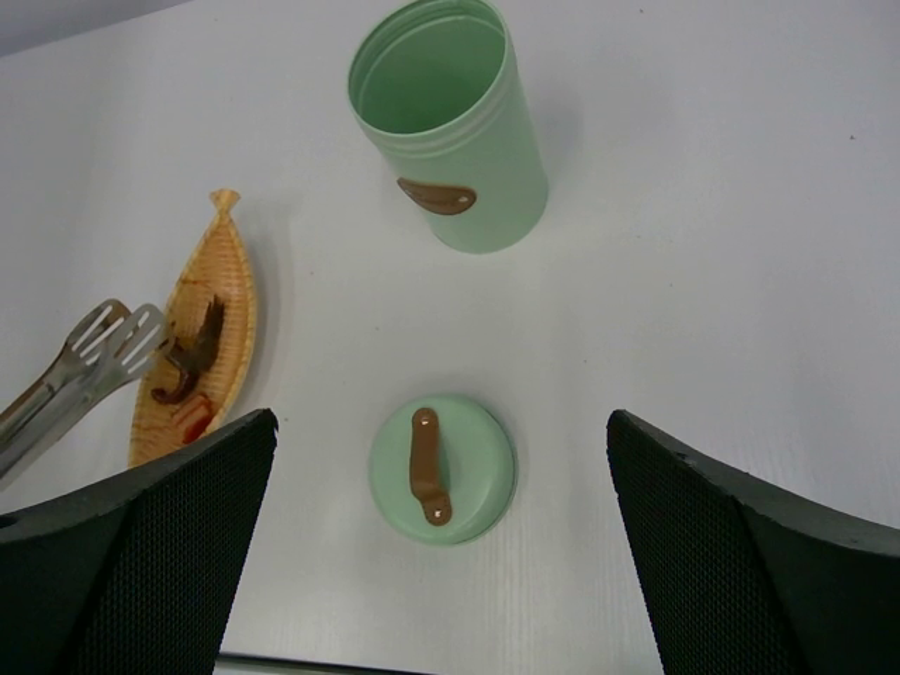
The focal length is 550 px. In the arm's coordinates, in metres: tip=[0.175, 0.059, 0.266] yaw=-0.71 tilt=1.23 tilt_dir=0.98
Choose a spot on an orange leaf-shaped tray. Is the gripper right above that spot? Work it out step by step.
Orange leaf-shaped tray: at (217, 270)
Where the gripper would land: (552, 489)
Gap right in the picture ≈ -0.288 m
Gap up in the picture ≈ 0.195 m
Picture right, in the arm's axes = (cos(yaw), sin(yaw)) = (cos(-0.71), sin(-0.71)) = (0.758, -0.652)
Picture up, in the arm's axes = (-sin(yaw), cos(yaw)) = (0.652, 0.758)
Move = gap right · picture right + gap up · picture up = -0.288 · (0.758, -0.652) + 0.195 · (0.652, 0.758) = (-0.091, 0.336) m
Goal = tip + move = (0.175, 0.059) + (-0.091, 0.336) = (0.084, 0.395) m
Length of the move = √((-0.091)² + 0.336²) = 0.348 m
Lined up (within 0.02 m)? 0.348 ≥ 0.02, so no
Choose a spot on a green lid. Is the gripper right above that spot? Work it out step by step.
Green lid: at (460, 467)
Where the gripper would land: (552, 489)
Gap right in the picture ≈ -0.058 m
Gap up in the picture ≈ 0.014 m
Picture right, in the arm's axes = (cos(yaw), sin(yaw)) = (cos(-0.71), sin(-0.71)) = (0.758, -0.652)
Picture up, in the arm's axes = (-sin(yaw), cos(yaw)) = (0.652, 0.758)
Move = gap right · picture right + gap up · picture up = -0.058 · (0.758, -0.652) + 0.014 · (0.652, 0.758) = (-0.035, 0.048) m
Goal = tip + move = (0.175, 0.059) + (-0.035, 0.048) = (0.140, 0.107) m
Length of the move = √((-0.035)² + 0.048²) = 0.059 m
Lined up (within 0.02 m)? 0.059 ≥ 0.02, so no
